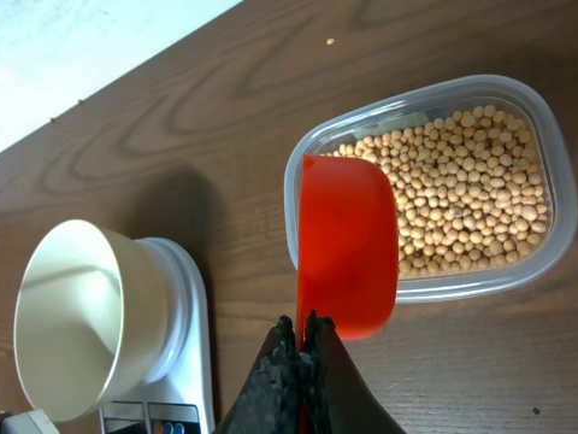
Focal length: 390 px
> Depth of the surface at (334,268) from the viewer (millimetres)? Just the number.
98
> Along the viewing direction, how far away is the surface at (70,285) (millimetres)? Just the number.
400
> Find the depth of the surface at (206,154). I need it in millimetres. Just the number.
415
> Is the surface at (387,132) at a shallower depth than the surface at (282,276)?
Yes
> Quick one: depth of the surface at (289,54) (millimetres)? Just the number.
376
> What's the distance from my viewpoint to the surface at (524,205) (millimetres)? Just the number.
204
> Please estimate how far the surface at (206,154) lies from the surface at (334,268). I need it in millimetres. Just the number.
342
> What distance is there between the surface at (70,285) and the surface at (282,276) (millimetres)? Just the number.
227
